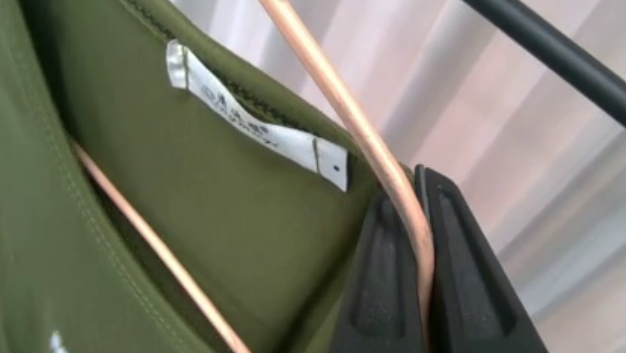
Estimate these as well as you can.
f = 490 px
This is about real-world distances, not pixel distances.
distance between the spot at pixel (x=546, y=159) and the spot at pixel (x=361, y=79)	53.6 cm
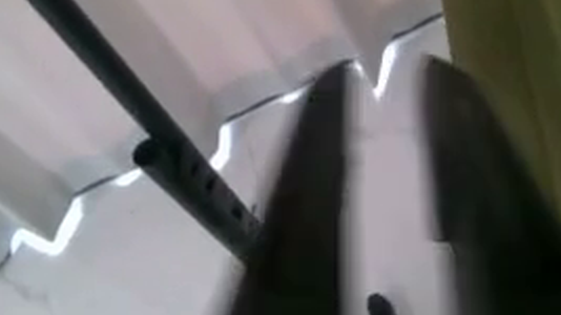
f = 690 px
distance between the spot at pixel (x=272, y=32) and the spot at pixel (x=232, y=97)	19.1 cm
